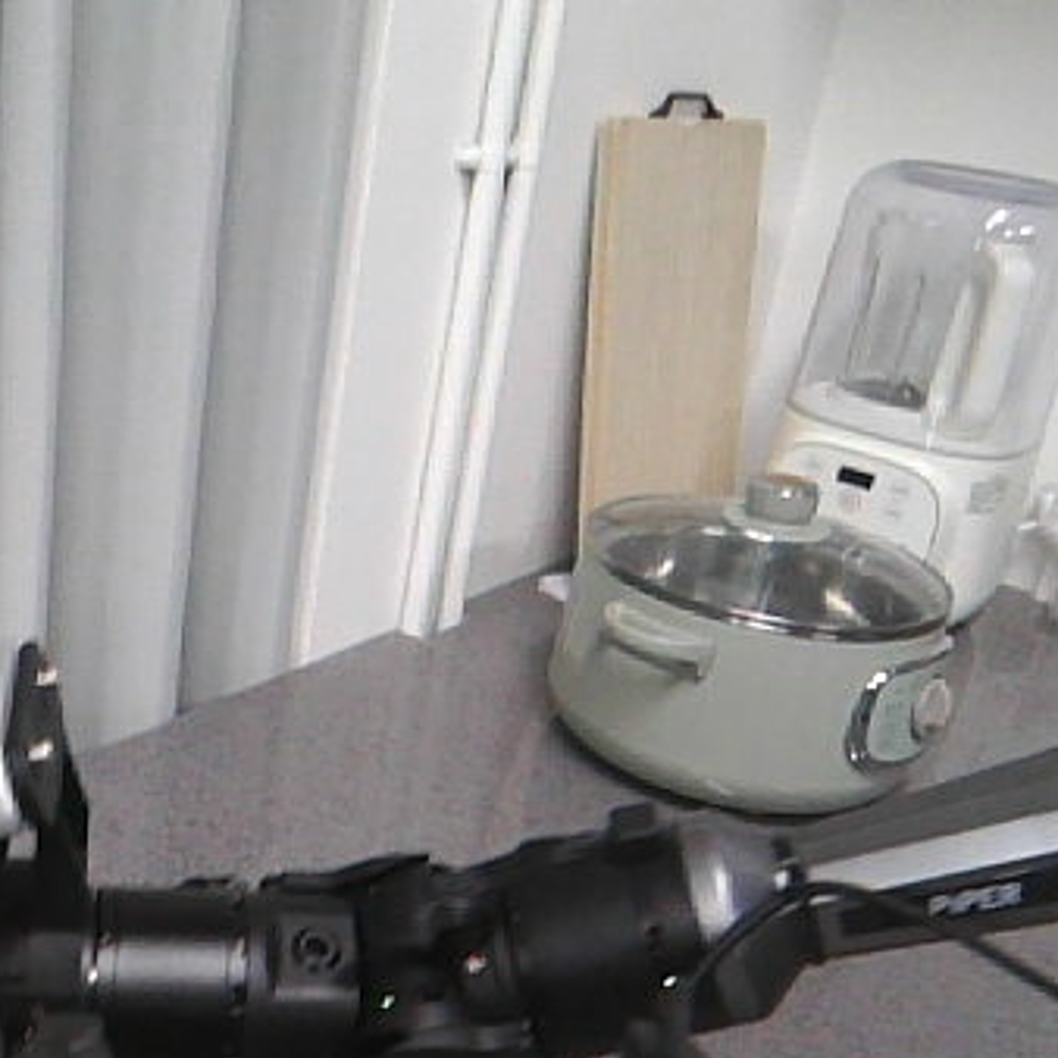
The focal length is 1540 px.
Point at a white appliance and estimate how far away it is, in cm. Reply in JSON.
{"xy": [956, 264], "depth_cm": 125.8}
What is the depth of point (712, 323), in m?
1.344
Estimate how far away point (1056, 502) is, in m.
1.385
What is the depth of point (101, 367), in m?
0.864
